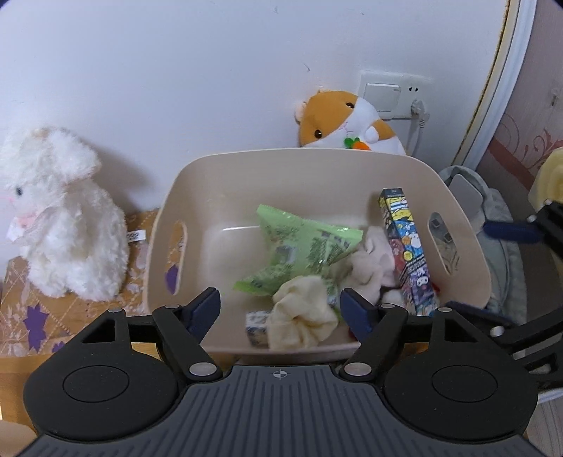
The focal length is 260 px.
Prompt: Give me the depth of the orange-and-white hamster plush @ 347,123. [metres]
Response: 0.293 m

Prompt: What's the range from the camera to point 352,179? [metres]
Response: 0.308 m

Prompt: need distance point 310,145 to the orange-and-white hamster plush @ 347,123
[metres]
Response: 0.056 m

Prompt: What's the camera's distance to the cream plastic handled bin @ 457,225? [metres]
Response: 0.235 m

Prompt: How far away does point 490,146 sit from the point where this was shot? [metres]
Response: 0.484 m

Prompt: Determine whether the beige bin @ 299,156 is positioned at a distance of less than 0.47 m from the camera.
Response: Yep

